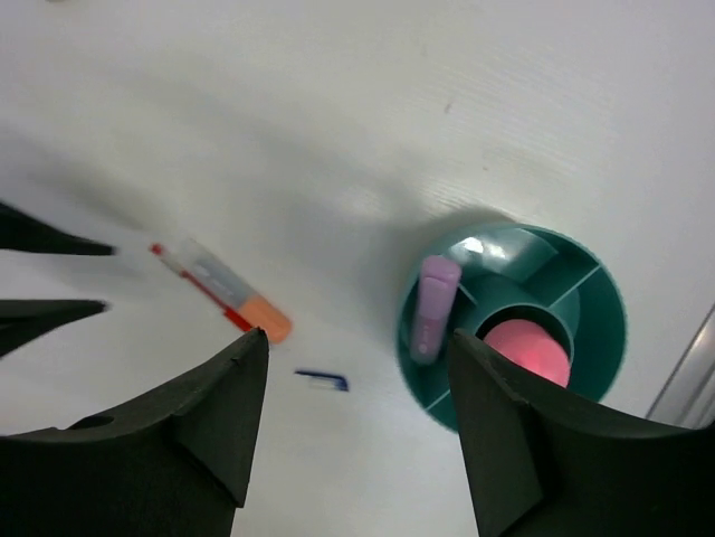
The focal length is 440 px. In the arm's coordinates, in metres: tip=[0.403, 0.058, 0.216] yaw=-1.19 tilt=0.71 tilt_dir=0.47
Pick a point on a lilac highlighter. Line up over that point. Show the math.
Lilac highlighter: at (440, 274)
Where the gripper would land: (381, 259)
Offset right in the image ≈ 0.039 m
Offset up in the image ≈ 0.004 m
Image right, in the arm's axes = (cos(yaw), sin(yaw)) = (cos(-1.19), sin(-1.19)) = (0.372, -0.928)
Image up, in the arm's axes = (-sin(yaw), cos(yaw)) = (0.928, 0.372)
Move = offset right × image right + offset up × image up = 0.039 × (0.372, -0.928) + 0.004 × (0.928, 0.372) = (0.018, -0.035) m
Goal = tip + move = (0.403, 0.058) + (0.018, -0.035) = (0.421, 0.023) m
Distance to move = √(0.018² + (-0.035)²) = 0.039 m
Lined up to begin with (within 0.02 m)? 0.039 ≥ 0.02, so no
